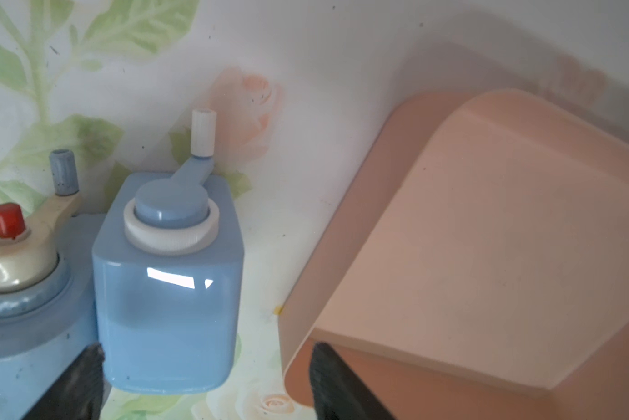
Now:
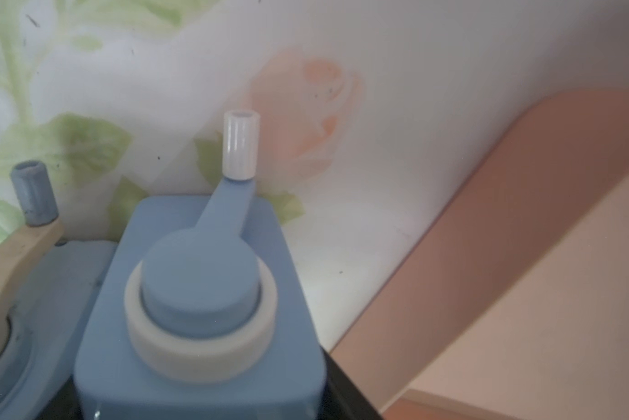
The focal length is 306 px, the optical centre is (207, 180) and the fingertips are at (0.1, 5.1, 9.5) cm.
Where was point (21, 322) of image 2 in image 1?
[63, 253]
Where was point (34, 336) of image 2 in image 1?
[71, 263]
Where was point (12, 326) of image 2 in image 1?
[59, 255]
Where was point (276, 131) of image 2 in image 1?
[227, 126]
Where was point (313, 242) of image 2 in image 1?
[260, 211]
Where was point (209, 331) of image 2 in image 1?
[176, 225]
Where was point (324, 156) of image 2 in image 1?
[263, 143]
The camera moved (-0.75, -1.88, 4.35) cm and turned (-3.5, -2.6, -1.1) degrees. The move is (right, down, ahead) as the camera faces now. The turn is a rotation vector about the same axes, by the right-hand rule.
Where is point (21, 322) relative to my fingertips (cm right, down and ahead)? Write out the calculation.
Match in image 1: (63, 253)
Lens distortion: small
Corrected for the turn = (63, 253) rotated by (3.5, 2.6, 1.1) degrees = (80, 230)
Disparity in y = 230 - 322 = -92 px
Pixels from centre = 230 - 180 = 50 px
Depth = (focal length × move down - pixels from centre × move ahead) / disparity = (306 × (-1.88) - 50 × 4.35) / (-92) = (-575.28 - 217.5) / (-92) = -792.78 / (-92) = 8.6 cm
Right of the camera ≈ -5.2 cm
Down from the camera ≈ 3.7 cm
From the fingertips = (right, down, depth) - fingertips = (-5.2, 3.7, 8.6) - (0.1, 5.1, 9.5) = (-5.3, -1.4, -0.9) cm
Between the fingers? no
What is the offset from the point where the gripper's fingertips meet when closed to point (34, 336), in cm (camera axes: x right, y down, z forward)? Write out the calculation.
Match in image 1: (71, 263)
Lens distortion: small
Corrected for the turn = (71, 263) rotated by (3.5, 2.6, 1.1) degrees = (88, 239)
Disparity in y = 239 - 336 = -97 px
Pixels from centre = 239 - 180 = 59 px
Depth = (focal length × move down - pixels from centre × move ahead) / disparity = (306 × (-1.88) - 59 × 4.35) / (-97) = (-575.28 - 256.65) / (-97) = -831.93 / (-97) = 8.6 cm
Right of the camera ≈ -4.9 cm
Down from the camera ≈ 4.1 cm
From the fingertips = (right, down, depth) - fingertips = (-4.9, 4.1, 8.6) - (0.1, 5.1, 9.5) = (-5.0, -1.0, -0.9) cm
Between the fingers? maybe
